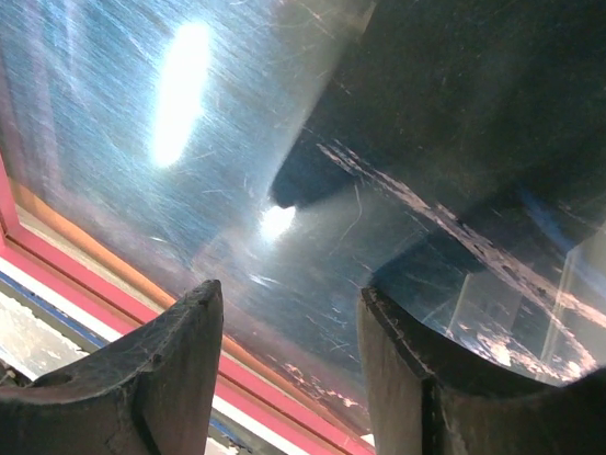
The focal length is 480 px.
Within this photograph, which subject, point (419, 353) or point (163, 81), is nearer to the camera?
point (419, 353)

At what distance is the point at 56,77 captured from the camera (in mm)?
142

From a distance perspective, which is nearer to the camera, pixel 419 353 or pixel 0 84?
pixel 419 353

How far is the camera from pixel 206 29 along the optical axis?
0.351ft

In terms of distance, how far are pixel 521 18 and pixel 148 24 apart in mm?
82

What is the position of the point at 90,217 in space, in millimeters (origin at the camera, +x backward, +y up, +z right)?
(-203, 4, -92)

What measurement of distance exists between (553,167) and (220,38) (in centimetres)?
7.6

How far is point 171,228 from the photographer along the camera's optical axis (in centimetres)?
17.8

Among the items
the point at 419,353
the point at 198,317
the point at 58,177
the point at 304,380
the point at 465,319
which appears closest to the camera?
the point at 419,353

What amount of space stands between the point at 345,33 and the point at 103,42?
6.8 cm

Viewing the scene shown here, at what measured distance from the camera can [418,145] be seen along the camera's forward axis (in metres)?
0.104

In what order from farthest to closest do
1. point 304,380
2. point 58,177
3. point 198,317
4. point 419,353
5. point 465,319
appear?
point 304,380 > point 58,177 > point 465,319 > point 198,317 > point 419,353

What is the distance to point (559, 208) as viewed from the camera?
99 mm

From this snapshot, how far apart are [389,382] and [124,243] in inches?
5.82

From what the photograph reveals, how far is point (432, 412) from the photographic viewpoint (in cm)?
6.7

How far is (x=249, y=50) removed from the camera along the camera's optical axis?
4.18 inches

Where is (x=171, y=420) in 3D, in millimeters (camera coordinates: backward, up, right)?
(-88, -36, -25)

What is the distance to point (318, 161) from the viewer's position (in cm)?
12.0

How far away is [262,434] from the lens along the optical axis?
0.238 metres

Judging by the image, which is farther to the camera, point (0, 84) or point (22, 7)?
point (0, 84)

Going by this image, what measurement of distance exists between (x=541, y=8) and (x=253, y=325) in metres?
0.161

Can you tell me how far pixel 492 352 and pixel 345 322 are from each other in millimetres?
50

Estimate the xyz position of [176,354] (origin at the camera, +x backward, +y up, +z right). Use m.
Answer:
(-0.091, -0.025, -0.024)
